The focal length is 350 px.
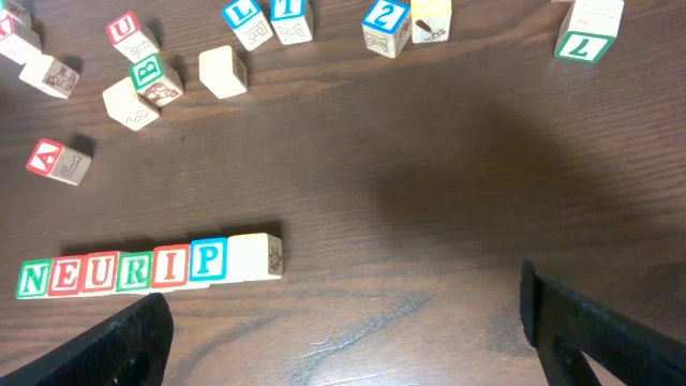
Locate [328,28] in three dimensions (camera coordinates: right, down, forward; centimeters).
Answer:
(-1.0, -15.0, 31.8)

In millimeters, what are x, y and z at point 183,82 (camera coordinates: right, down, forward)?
(-150, -106, 334)

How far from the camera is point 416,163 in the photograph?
265 mm

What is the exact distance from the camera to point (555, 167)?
0.801ft

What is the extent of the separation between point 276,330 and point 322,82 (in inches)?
8.07

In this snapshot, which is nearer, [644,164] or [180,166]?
[644,164]

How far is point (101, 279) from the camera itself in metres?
0.257

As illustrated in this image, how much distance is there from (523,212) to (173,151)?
0.292m

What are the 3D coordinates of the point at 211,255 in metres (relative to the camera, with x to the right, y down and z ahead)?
(-0.090, 0.045, 0.244)

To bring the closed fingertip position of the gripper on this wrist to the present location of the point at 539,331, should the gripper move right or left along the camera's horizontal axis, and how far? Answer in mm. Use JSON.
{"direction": "right", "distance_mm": 49}

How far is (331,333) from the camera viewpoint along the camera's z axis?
0.242 meters

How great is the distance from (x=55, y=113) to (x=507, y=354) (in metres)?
0.462

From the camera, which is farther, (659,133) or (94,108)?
(94,108)

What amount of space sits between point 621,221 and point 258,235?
242mm

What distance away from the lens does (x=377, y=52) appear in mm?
298

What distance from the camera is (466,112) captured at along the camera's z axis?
0.269m

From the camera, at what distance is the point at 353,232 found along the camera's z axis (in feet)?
0.853

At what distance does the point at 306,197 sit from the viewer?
0.902 feet

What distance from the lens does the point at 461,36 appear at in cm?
28.9

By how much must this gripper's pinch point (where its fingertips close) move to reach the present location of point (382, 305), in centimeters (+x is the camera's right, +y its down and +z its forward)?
(3.0, 4.4, 14.6)

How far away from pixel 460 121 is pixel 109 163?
1.033 feet

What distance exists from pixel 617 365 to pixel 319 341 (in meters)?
0.205

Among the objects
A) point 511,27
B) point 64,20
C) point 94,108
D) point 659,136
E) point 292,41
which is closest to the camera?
point 659,136

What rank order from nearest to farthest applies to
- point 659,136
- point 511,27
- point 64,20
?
point 659,136
point 511,27
point 64,20

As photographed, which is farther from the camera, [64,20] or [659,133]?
[64,20]

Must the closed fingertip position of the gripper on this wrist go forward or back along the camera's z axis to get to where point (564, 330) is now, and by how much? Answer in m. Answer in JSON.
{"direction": "back", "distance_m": 0.020}

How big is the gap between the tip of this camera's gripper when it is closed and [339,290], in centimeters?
15.9
